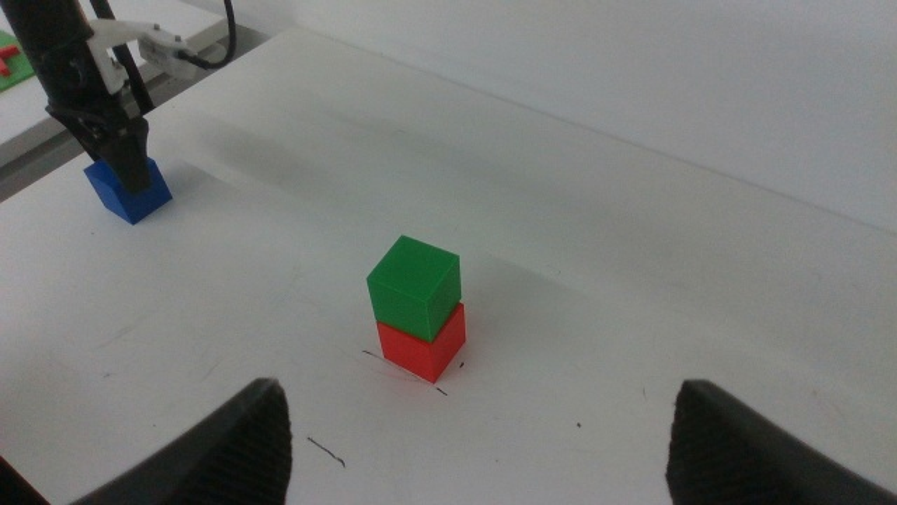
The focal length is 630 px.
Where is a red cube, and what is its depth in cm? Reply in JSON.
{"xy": [422, 357], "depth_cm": 49.3}
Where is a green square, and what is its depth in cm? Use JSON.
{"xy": [415, 275], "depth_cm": 45.5}
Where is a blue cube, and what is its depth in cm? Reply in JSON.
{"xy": [135, 205], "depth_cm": 63.0}
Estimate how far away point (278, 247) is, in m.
0.615
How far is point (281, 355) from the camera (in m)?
0.533
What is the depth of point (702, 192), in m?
0.649
